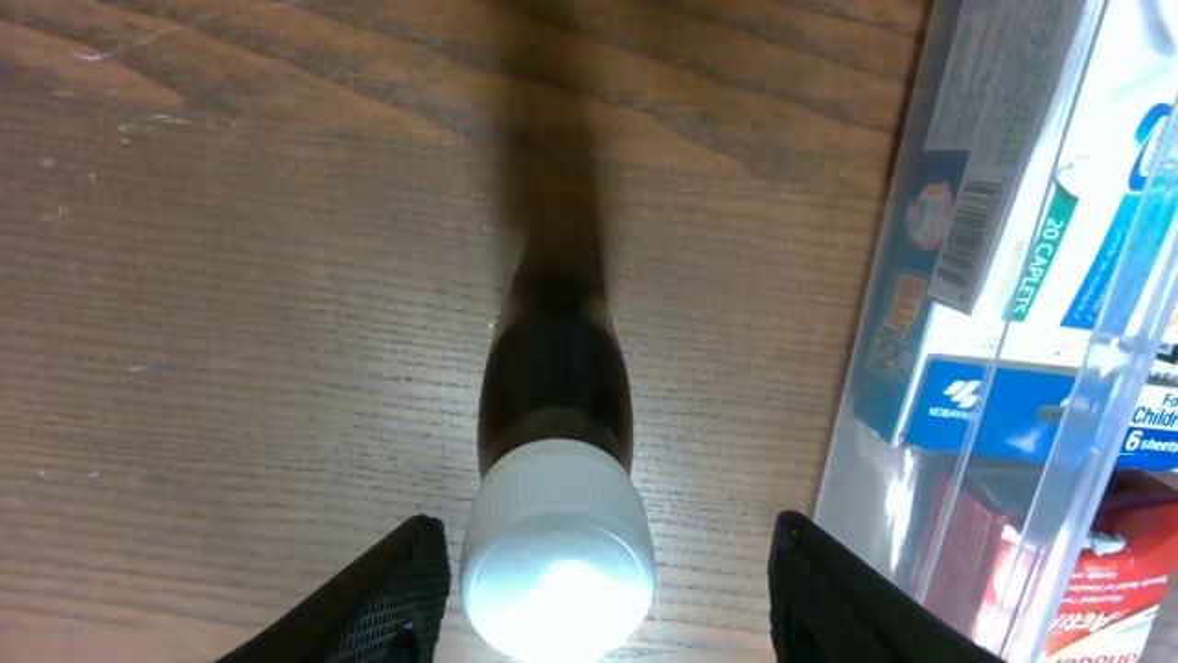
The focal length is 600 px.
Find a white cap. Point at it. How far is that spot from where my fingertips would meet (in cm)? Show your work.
Where the fingertips would meet: pixel (588, 544), depth ≈ 9.5 cm
White cap: pixel (558, 546), depth ≈ 8.4 cm
Ahead = object depth − fingertip depth = 8.4 − 9.5 = -1.1 cm
Right of the fingertips ≈ -0.4 cm
Down from the fingertips ≈ -0.4 cm
Total distance = √(ahead² + right² + down²) = √((-1.1)² + (-0.4)² + (-0.4)²) = 1.2 cm
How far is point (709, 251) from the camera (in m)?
0.188
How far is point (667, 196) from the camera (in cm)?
18.2
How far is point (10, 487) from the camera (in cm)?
19.5
